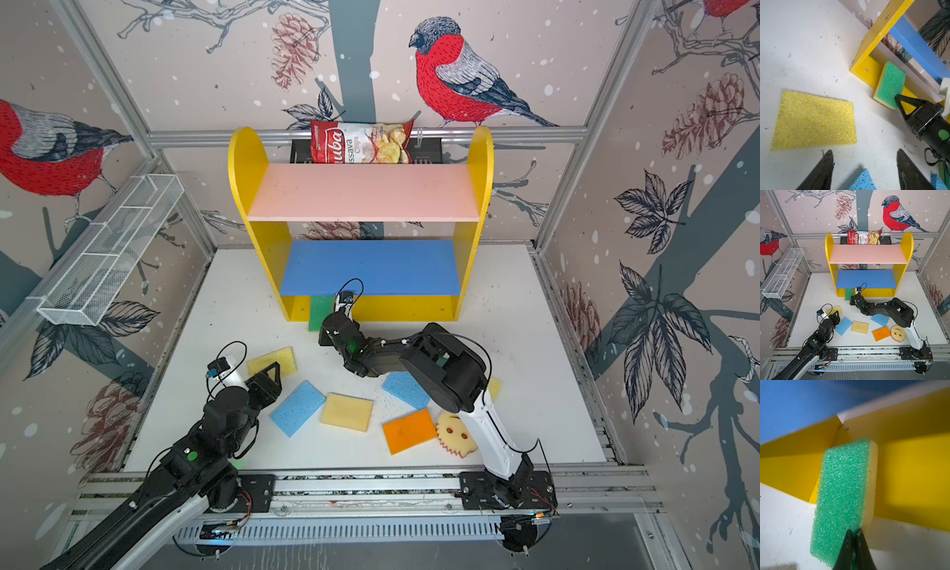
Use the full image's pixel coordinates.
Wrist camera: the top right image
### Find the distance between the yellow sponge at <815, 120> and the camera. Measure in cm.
approximately 16.9 cm

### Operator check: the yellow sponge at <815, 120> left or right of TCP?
left

